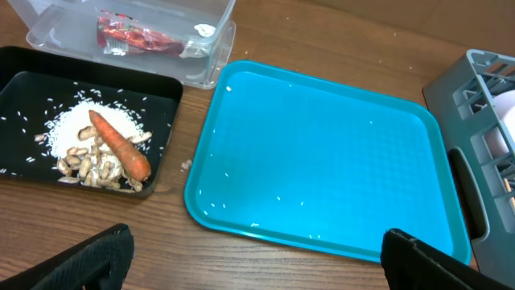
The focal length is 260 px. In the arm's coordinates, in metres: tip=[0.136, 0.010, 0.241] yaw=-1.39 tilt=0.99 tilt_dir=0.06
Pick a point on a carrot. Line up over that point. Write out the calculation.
Carrot: pixel (121, 149)
Where the gripper would land: (215, 278)
Gap right in the image ≈ -0.134 m
Gap up in the image ≈ 0.142 m
Image right, in the arm's axes = (cos(yaw), sin(yaw)) = (cos(-1.39), sin(-1.39)) = (0.180, -0.984)
Image up, in the arm's axes = (-sin(yaw), cos(yaw)) = (0.984, 0.180)
Move = gap right × image right + gap up × image up = -0.134 × (0.180, -0.984) + 0.142 × (0.984, 0.180) = (0.116, 0.157) m
Target = tip + move = (0.136, 0.010) + (0.116, 0.157) = (0.252, 0.167) m
Length of the move = √(0.116² + 0.157²) = 0.195 m
Lined up before moving (within 0.02 m)? 0.195 ≥ 0.02, so no
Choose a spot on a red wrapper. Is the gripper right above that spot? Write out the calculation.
Red wrapper: pixel (133, 36)
Where the gripper would land: (215, 278)
Gap right in the image ≈ -0.168 m
Gap up in the image ≈ 0.345 m
Image right, in the arm's axes = (cos(yaw), sin(yaw)) = (cos(-1.39), sin(-1.39)) = (0.180, -0.984)
Image up, in the arm's axes = (-sin(yaw), cos(yaw)) = (0.984, 0.180)
Move = gap right × image right + gap up × image up = -0.168 × (0.180, -0.984) + 0.345 × (0.984, 0.180) = (0.309, 0.227) m
Target = tip + move = (0.136, 0.010) + (0.309, 0.227) = (0.445, 0.237) m
Length of the move = √(0.309² + 0.227²) = 0.383 m
Lined up (within 0.02 m)? 0.383 ≥ 0.02, so no
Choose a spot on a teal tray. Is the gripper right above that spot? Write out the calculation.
Teal tray: pixel (322, 153)
Where the gripper would land: (215, 278)
Gap right in the image ≈ 0.153 m
Gap up in the image ≈ 0.183 m
Image right, in the arm's axes = (cos(yaw), sin(yaw)) = (cos(-1.39), sin(-1.39)) = (0.180, -0.984)
Image up, in the arm's axes = (-sin(yaw), cos(yaw)) = (0.984, 0.180)
Move = gap right × image right + gap up × image up = 0.153 × (0.180, -0.984) + 0.183 × (0.984, 0.180) = (0.208, -0.118) m
Target = tip + move = (0.136, 0.010) + (0.208, -0.118) = (0.344, -0.108) m
Length of the move = √(0.208² + (-0.118)²) = 0.239 m
Lined up (within 0.02 m)? 0.239 ≥ 0.02, so no
